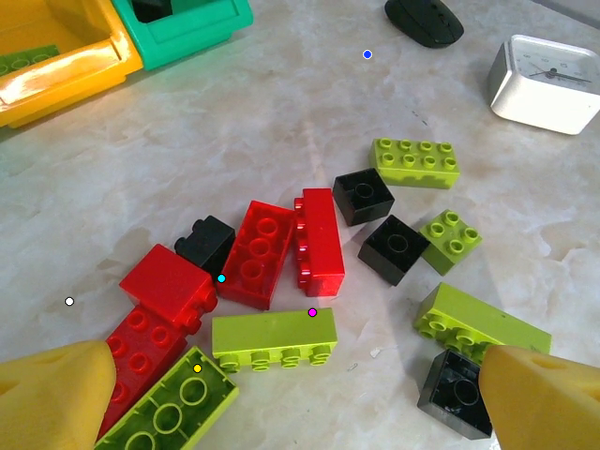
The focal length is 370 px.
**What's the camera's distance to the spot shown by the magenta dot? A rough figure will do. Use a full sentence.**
The spot shown by the magenta dot is at a depth of 196 mm.

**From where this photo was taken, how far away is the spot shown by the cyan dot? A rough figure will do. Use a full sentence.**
The camera is separated from the spot shown by the cyan dot by 212 mm.

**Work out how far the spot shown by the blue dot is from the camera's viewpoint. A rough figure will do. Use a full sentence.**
Along the camera's viewing axis, the spot shown by the blue dot is 389 mm out.

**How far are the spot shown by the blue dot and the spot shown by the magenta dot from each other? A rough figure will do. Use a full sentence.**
Measured point to point, the spot shown by the blue dot and the spot shown by the magenta dot are 307 mm apart.

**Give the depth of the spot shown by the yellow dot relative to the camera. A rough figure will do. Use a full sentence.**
The depth at the spot shown by the yellow dot is 189 mm.

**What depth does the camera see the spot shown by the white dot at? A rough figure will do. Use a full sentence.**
In camera coordinates, the spot shown by the white dot has a depth of 222 mm.

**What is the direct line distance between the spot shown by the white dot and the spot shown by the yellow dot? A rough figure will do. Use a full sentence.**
The direct distance between the spot shown by the white dot and the spot shown by the yellow dot works out to 96 mm.

